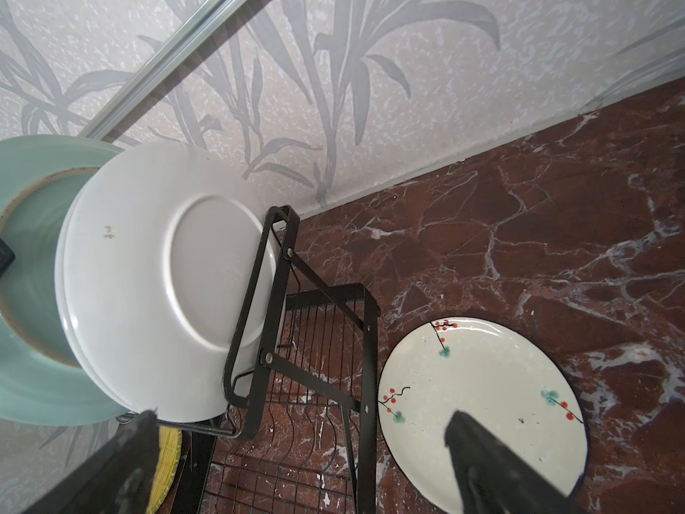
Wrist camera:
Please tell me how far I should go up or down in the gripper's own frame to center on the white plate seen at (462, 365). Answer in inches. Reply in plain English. The gripper's vertical error to the white plate seen at (462, 365), expressed in its own frame, is 7.2 inches down.
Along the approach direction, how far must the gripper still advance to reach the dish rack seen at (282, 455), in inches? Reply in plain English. Moving straight along its axis, the tool tip reaches the level of the dish rack seen at (282, 455) after 8.1 inches.
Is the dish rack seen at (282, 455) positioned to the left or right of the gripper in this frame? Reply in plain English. To center on the dish rack seen at (282, 455), the arm must translate left.
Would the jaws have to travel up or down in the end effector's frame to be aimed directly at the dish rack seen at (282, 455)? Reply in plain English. In the gripper's own frame, the vertical direction toward the dish rack seen at (282, 455) is down.
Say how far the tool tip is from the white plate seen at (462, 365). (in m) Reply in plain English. The distance from the fingertips to the white plate seen at (462, 365) is 0.338 meters.
